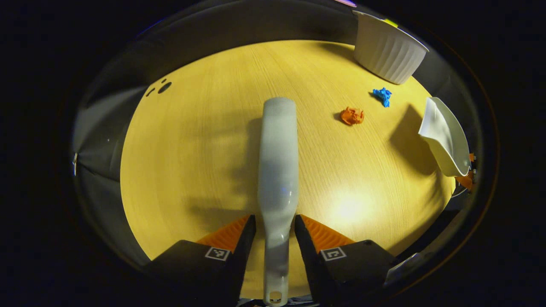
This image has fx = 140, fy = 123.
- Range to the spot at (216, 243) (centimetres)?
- Somewhere near 7.7 centimetres.
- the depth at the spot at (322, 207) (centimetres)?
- 14.5 centimetres or so.
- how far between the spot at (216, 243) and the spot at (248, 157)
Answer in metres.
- I'd say 0.119 metres.
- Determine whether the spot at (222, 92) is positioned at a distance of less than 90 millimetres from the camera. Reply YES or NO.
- NO.
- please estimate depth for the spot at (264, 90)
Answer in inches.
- Somewhere near 8.2 inches.
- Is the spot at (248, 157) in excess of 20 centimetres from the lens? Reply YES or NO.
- NO.
